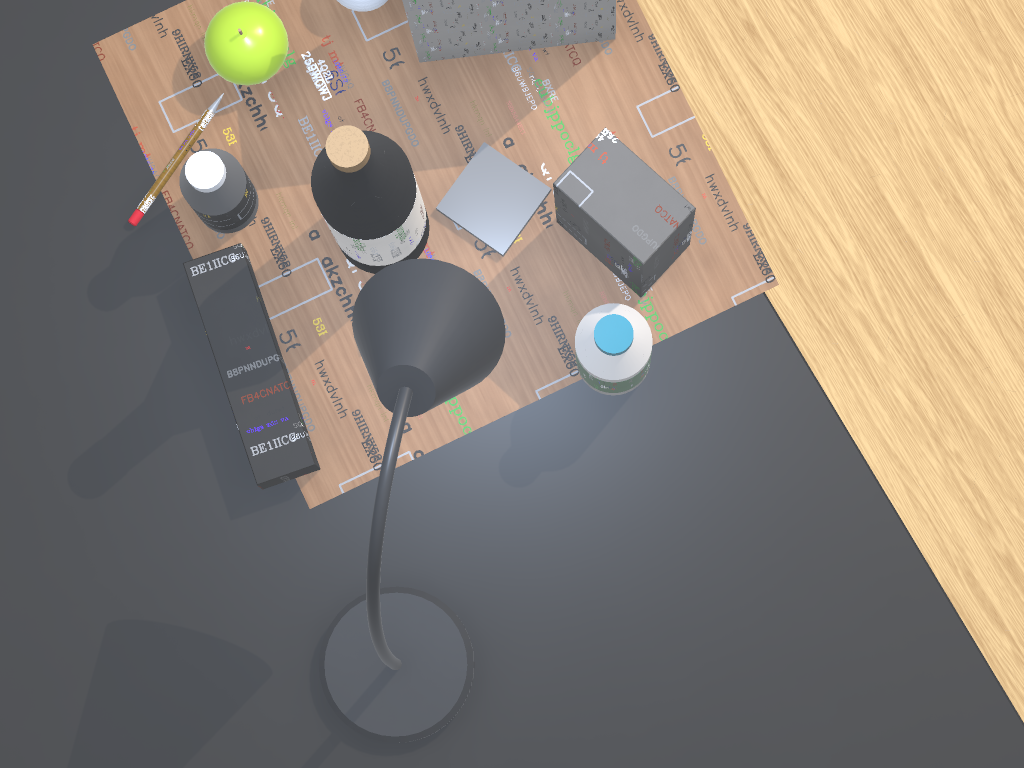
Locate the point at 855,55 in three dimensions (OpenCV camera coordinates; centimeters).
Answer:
(37.9, -36.2, 294.9)

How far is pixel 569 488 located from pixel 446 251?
21.6cm

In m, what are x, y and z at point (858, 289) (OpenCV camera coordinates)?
(0.378, -0.103, 2.914)

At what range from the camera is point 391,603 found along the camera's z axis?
82.96 inches

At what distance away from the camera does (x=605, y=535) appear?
212.6 cm

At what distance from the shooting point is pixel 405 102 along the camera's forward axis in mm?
2179

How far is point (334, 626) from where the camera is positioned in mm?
2107

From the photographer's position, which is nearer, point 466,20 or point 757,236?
point 466,20

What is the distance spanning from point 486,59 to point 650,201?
251 millimetres

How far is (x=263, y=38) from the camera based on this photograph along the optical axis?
2.130 metres

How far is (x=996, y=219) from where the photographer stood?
9.578 feet

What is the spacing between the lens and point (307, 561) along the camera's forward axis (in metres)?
2.132

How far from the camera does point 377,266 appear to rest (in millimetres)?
2124

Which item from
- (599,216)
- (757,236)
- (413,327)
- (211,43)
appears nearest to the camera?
(413,327)

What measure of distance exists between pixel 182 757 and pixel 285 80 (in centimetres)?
55.3

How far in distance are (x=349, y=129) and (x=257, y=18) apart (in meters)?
0.301

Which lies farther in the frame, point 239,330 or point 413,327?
point 239,330

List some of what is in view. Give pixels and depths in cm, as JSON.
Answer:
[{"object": "bottle", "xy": [613, 349], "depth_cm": 201.3}]
